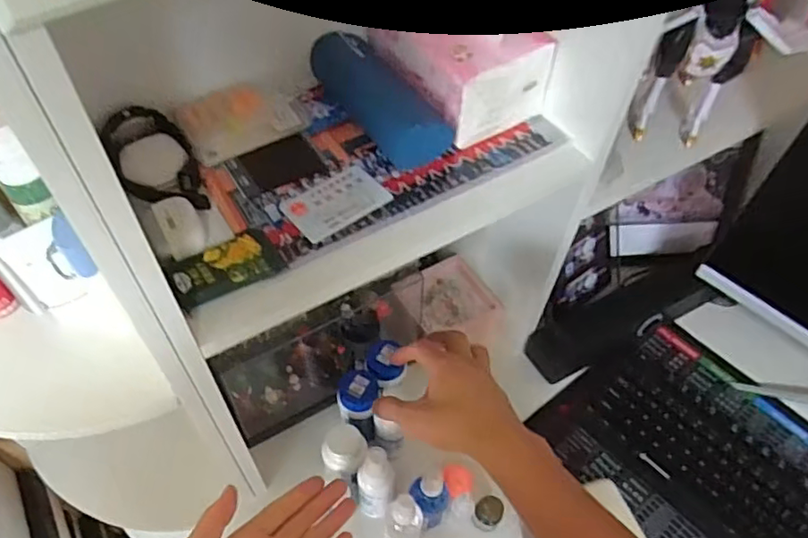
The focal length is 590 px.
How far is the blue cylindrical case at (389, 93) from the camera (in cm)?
55.4
